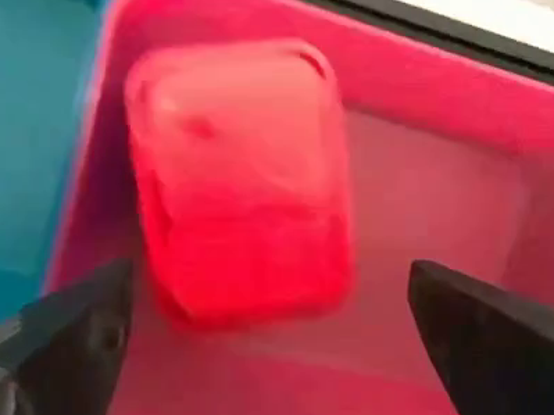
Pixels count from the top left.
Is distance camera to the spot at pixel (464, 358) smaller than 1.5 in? no
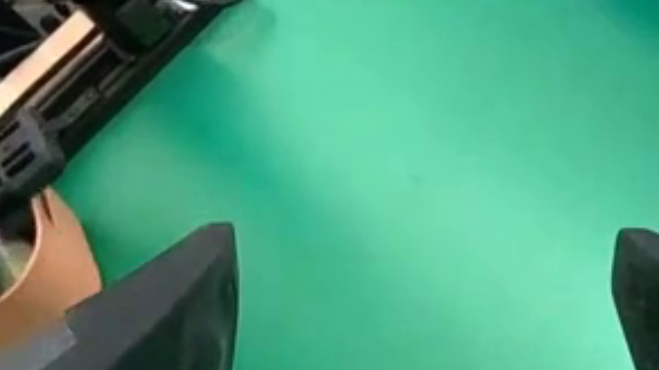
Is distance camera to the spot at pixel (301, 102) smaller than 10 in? no
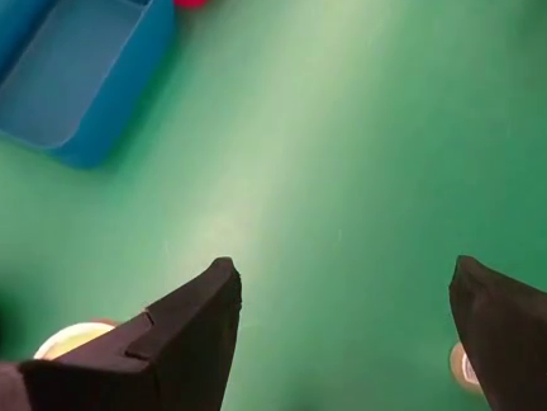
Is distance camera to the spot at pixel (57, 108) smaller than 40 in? yes
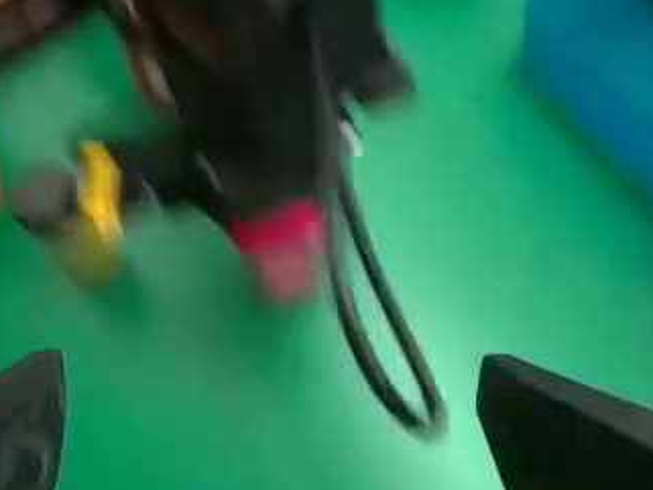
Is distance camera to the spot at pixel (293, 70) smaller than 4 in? no
